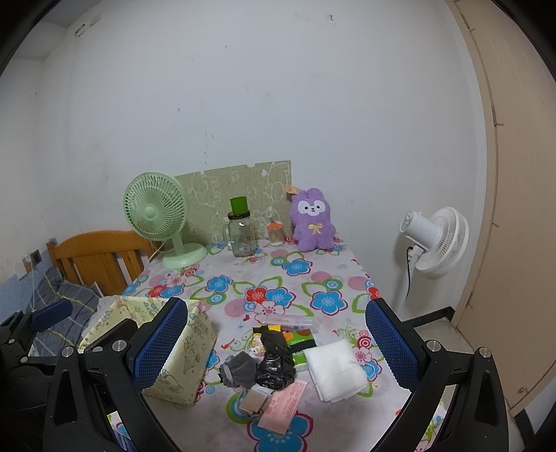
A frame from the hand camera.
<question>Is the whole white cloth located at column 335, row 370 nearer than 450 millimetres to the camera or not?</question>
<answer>yes</answer>
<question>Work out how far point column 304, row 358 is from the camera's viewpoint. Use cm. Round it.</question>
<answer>The estimated depth of point column 304, row 358 from the camera is 29 centimetres.</answer>
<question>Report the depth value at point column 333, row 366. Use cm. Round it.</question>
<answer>The camera is separated from point column 333, row 366 by 25 centimetres.</answer>
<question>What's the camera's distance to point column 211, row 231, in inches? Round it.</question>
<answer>From the viewpoint of this photo, point column 211, row 231 is 32 inches away.</answer>
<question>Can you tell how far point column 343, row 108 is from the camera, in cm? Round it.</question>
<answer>In camera coordinates, point column 343, row 108 has a depth of 64 centimetres.</answer>
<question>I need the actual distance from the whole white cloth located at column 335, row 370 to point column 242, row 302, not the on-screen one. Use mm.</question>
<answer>The estimated distance from point column 242, row 302 to the whole white cloth located at column 335, row 370 is 281 millimetres.</answer>
